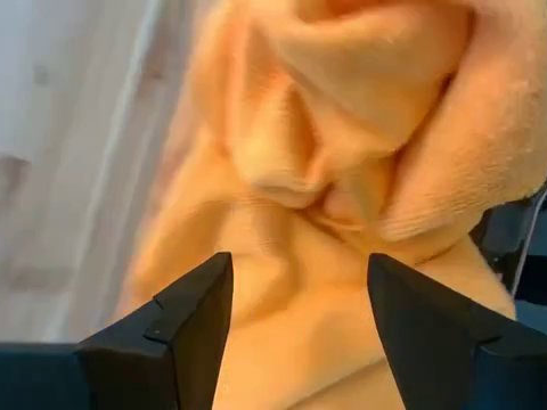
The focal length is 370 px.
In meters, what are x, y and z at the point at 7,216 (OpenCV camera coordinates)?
(-0.155, 0.007, 0.213)

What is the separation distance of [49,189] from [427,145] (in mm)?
206

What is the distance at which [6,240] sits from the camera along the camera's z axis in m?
0.213

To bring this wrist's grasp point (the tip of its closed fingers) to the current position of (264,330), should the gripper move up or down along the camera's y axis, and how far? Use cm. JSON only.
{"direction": "down", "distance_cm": 3.0}

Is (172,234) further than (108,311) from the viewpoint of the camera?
No

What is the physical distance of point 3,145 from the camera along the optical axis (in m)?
0.211

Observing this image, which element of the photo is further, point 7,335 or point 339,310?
point 7,335

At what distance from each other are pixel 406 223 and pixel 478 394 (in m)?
0.076

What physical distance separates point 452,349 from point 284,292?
9.0 cm

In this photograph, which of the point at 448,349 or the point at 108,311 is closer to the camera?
the point at 448,349

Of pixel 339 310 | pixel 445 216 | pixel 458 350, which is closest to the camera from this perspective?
pixel 458 350

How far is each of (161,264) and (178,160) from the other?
0.088 meters

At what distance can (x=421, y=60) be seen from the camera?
10.8 centimetres

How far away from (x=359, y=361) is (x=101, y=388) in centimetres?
11.9

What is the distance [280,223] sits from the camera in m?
0.155

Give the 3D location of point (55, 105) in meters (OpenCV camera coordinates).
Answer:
(-0.128, -0.058, 0.214)

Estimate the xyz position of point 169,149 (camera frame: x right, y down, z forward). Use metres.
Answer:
(-0.064, -0.034, 0.225)

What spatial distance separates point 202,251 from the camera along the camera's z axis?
0.159 metres

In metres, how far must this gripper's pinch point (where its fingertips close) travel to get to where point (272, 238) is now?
0.045

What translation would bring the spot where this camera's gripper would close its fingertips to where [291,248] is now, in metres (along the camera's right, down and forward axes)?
(-0.002, -0.001, 0.047)

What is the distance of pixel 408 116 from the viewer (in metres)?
0.119

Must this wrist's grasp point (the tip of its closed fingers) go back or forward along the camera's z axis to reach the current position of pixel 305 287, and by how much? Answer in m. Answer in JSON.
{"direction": "forward", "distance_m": 0.044}

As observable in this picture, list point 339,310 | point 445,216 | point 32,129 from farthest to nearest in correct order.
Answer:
1. point 32,129
2. point 339,310
3. point 445,216

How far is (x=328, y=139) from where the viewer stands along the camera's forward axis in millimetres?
122

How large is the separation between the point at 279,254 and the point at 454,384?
9.3cm

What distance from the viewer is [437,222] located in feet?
0.417

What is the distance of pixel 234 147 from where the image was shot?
0.472 feet
